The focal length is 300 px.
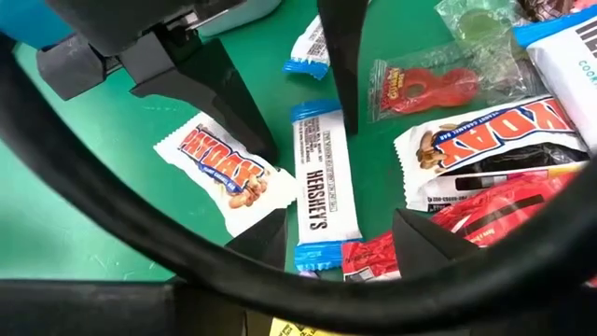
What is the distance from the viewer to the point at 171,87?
13.2cm

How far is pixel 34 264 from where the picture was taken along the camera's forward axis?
0.709 ft

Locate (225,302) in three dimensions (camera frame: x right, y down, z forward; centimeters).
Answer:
(-1.3, 2.3, 5.2)

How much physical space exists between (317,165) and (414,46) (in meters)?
0.093

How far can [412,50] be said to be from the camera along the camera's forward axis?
6.87 inches

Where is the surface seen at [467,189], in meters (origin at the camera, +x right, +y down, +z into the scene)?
(0.066, 0.007, 0.120)

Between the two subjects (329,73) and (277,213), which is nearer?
(277,213)

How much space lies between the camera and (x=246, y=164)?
0.164 m

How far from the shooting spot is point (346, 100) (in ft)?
0.478

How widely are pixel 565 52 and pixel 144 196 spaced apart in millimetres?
236

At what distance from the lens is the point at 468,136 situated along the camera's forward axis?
122 mm

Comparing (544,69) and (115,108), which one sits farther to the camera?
(115,108)

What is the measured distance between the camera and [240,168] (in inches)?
6.45

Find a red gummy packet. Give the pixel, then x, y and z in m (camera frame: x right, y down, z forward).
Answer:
(439, 79), at (0.070, -0.046, 0.152)

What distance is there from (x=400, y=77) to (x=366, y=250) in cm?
9.4

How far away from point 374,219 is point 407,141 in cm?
4.1

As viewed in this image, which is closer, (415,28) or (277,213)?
(277,213)

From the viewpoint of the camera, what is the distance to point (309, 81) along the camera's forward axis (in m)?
0.195
